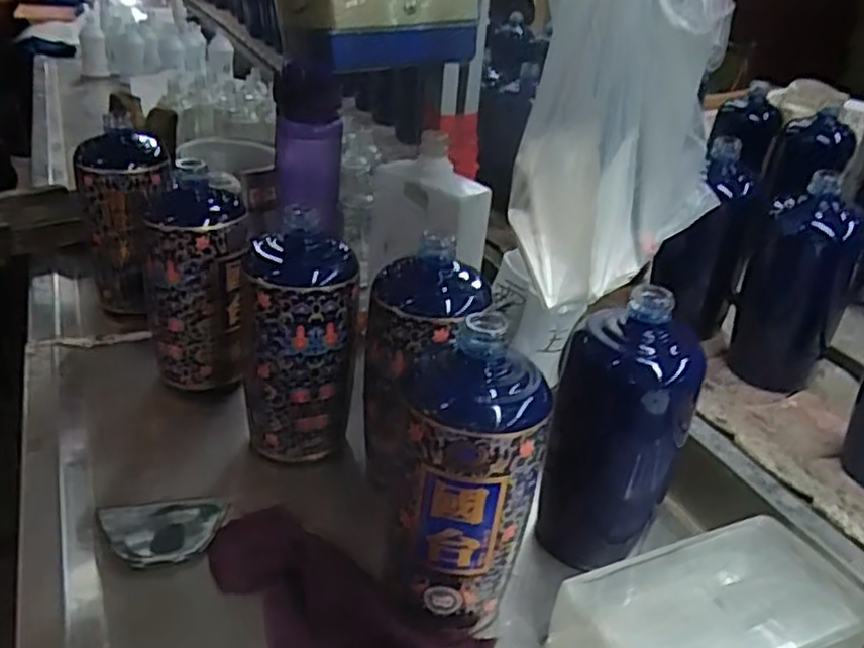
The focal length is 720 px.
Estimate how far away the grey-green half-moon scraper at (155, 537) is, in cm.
47.4
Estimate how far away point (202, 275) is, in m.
0.559
